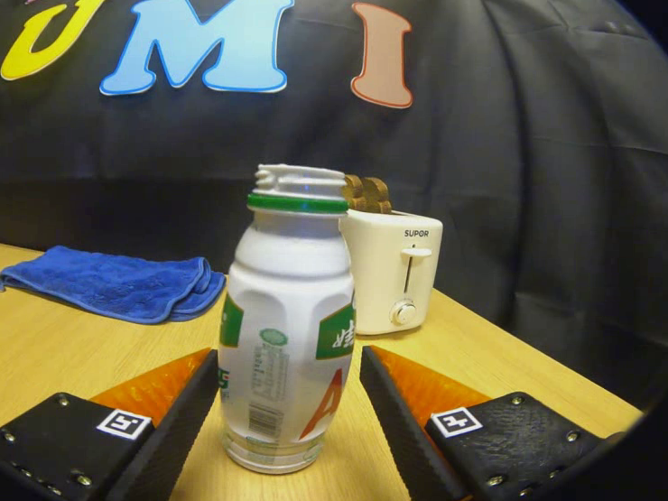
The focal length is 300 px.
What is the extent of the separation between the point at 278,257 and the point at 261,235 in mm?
11

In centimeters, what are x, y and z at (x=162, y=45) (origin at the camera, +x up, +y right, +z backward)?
(41.5, -29.1, -32.0)

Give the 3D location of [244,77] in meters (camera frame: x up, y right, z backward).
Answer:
(0.340, -0.145, -0.398)

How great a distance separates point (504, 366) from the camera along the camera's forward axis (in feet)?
0.923

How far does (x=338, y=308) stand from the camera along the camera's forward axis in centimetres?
9.6

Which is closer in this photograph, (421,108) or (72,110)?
(72,110)

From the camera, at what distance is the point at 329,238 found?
0.095 m

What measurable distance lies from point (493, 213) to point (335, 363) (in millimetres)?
612

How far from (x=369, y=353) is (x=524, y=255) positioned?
588mm

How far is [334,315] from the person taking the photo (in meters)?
0.095

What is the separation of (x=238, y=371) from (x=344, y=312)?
0.047 meters

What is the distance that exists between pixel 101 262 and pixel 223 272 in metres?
0.222

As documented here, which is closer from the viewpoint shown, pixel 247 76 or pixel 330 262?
pixel 330 262

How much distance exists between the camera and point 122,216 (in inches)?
15.80

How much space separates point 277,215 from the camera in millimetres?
88

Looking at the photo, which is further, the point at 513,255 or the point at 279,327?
the point at 513,255

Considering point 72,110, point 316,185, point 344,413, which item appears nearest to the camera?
point 316,185

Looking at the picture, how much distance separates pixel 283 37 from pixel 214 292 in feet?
1.758

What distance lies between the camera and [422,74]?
0.516 metres

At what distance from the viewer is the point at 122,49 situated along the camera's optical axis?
291mm

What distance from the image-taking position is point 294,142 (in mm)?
466

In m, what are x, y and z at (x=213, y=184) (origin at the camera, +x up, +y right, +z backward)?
(0.124, -0.199, -0.439)

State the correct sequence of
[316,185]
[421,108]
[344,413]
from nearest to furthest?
1. [316,185]
2. [344,413]
3. [421,108]
